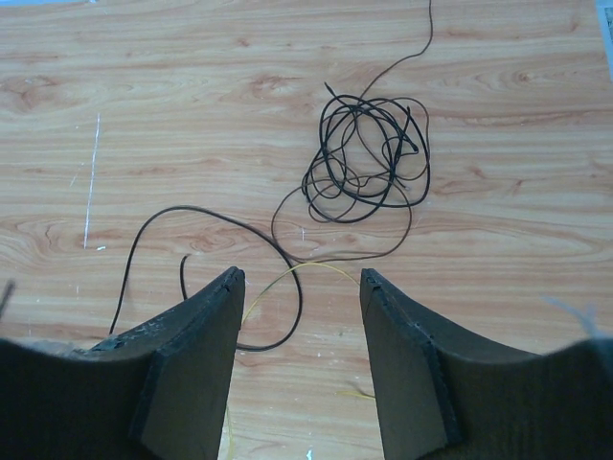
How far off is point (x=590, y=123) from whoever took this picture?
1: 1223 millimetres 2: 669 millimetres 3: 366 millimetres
3
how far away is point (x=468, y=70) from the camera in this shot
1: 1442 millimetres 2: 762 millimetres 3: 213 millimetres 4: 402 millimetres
4
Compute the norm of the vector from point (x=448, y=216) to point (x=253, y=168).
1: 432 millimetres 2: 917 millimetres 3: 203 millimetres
3
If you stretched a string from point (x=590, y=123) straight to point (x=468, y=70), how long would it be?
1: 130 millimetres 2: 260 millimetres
1
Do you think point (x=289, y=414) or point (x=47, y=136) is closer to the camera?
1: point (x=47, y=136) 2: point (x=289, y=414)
2
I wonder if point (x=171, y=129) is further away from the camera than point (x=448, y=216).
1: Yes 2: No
1
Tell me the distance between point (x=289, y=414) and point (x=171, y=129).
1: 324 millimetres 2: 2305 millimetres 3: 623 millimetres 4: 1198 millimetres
1
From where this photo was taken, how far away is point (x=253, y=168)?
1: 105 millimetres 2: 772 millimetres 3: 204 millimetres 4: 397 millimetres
4
